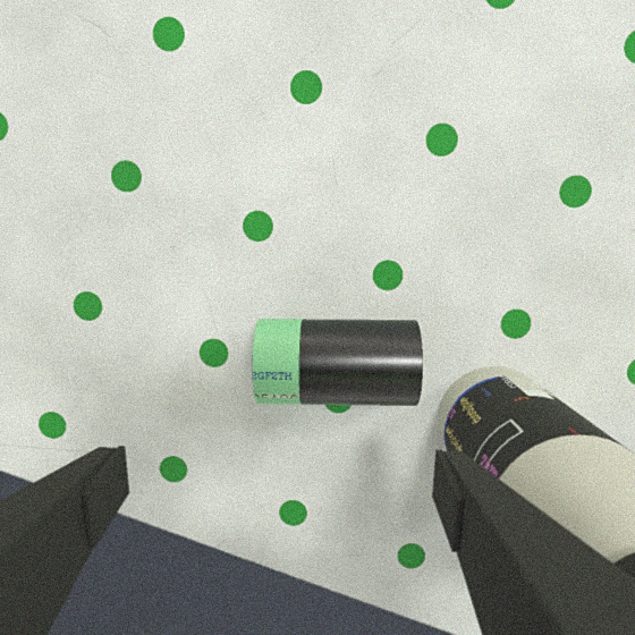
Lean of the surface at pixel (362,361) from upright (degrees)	74
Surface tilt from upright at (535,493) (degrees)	23
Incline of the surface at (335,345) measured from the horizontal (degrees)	36
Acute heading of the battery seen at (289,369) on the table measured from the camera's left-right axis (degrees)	0
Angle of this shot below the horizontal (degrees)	81
